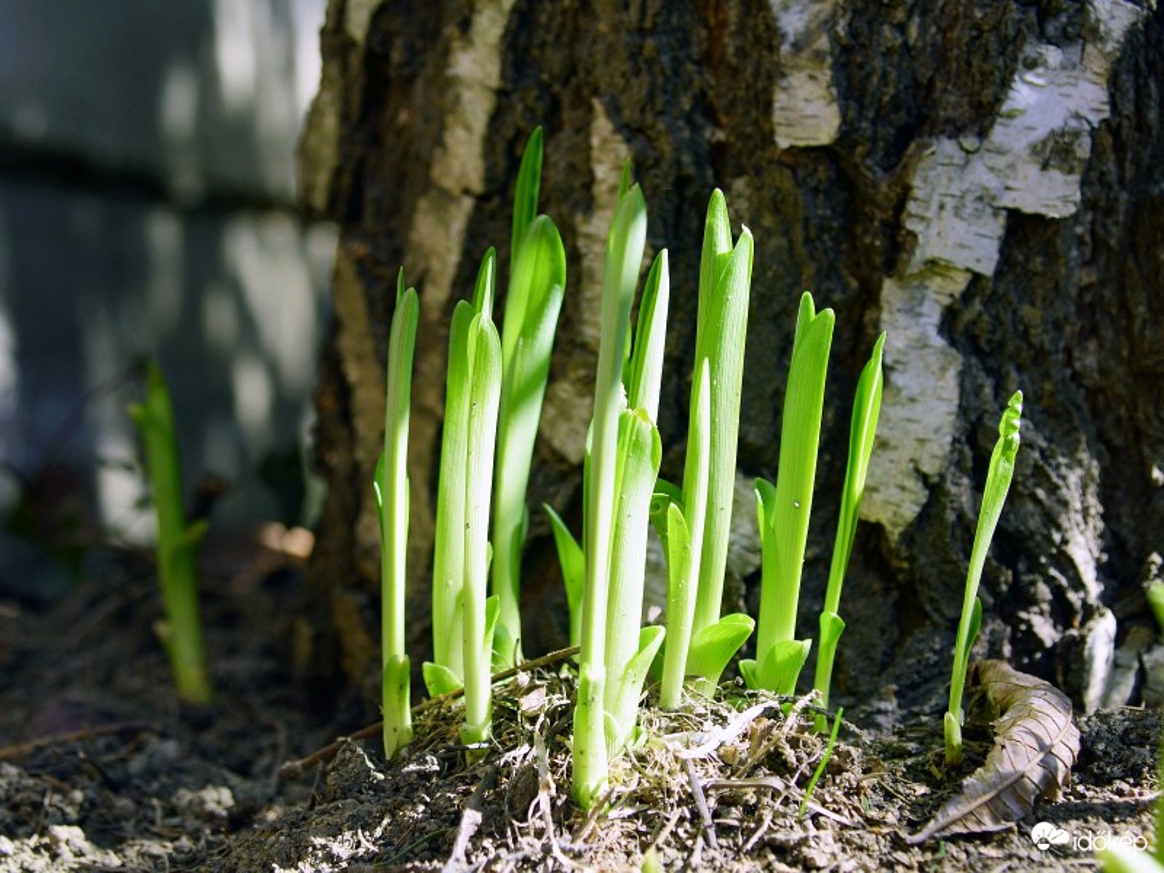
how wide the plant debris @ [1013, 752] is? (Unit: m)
0.028 m
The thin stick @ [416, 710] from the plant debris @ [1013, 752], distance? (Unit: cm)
15.0 cm
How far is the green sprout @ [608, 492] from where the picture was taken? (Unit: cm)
36.1 cm
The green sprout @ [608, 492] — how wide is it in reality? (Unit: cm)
1.4 cm
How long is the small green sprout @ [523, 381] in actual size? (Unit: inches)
5.3 in
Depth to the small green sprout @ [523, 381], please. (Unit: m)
0.418 m
